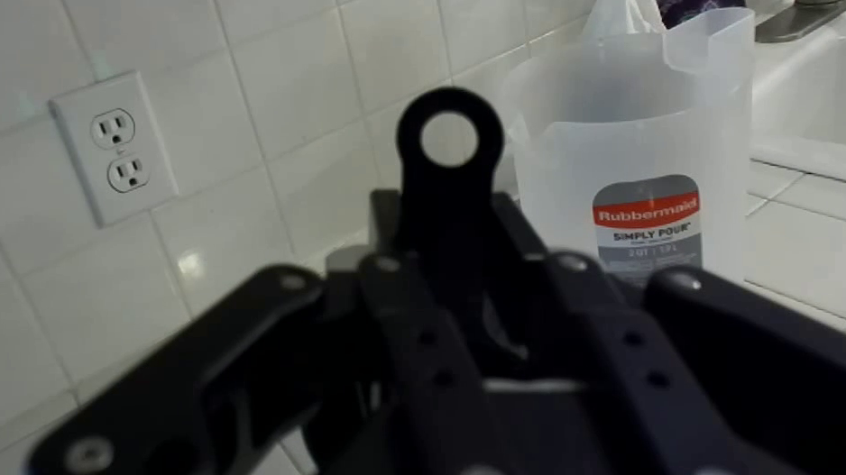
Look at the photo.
Would moving the gripper rightward in the image take it from the wall outlet at <104, 115> toward the translucent Rubbermaid pitcher at <625, 105>?
Yes
Turn the picture a full 360 degrees. Is the wall outlet at <104, 115> now to the left or right of the translucent Rubbermaid pitcher at <625, 105>?
Left
